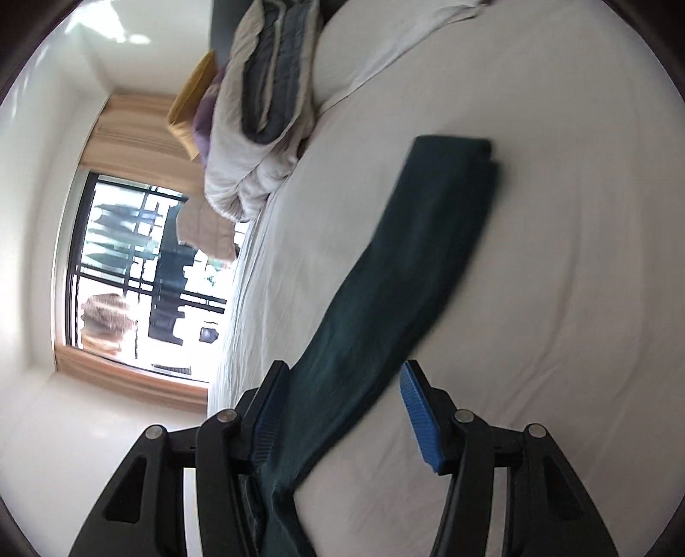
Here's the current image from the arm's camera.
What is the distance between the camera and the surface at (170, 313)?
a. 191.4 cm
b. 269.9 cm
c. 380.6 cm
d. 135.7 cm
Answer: b.
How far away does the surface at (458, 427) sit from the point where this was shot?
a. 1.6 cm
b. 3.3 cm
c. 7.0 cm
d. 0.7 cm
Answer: c.
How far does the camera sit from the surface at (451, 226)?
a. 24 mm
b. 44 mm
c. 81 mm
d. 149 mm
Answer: d.
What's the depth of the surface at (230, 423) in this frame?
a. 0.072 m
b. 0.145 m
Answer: a.
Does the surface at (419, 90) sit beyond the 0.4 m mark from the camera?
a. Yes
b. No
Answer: b.
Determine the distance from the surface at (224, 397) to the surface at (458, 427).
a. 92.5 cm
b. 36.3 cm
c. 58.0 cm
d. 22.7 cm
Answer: a.
